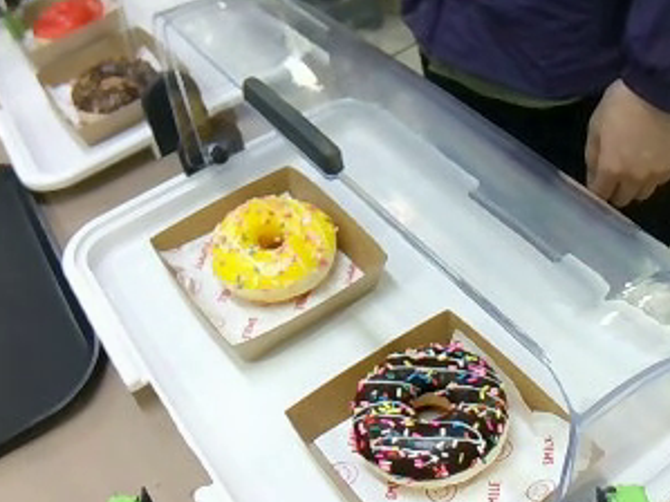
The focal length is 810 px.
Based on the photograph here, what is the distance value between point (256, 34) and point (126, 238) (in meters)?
0.21

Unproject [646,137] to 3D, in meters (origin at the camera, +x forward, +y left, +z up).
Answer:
(0.604, -0.245, 0.090)

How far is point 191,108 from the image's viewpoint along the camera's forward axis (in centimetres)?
65.4

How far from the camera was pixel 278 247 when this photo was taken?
60.9 centimetres

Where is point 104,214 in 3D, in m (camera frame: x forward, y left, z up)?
(0.706, 0.207, 0.033)

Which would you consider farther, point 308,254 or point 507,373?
point 308,254

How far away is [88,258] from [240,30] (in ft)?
0.74

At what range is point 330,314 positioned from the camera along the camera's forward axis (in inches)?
22.46

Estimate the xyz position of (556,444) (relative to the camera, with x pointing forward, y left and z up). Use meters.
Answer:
(0.461, -0.130, -0.116)

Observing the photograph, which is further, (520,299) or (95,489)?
(95,489)

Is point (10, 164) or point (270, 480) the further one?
point (10, 164)

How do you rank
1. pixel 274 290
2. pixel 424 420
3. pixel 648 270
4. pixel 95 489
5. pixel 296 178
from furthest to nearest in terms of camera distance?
pixel 296 178 → pixel 274 290 → pixel 95 489 → pixel 424 420 → pixel 648 270

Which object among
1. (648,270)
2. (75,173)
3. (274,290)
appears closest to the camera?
(648,270)

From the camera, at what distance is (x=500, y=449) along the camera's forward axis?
0.47m

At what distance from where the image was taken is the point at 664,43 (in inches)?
21.42

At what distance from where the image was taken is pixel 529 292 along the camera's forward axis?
403mm

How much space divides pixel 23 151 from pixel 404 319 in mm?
434

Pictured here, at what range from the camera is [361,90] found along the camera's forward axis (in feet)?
1.67

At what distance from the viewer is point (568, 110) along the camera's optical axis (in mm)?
793

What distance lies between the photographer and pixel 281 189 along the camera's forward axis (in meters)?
0.66

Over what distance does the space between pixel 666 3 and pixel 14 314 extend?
0.56 metres

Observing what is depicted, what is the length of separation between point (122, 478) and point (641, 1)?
497 mm

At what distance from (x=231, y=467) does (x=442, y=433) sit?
138 mm
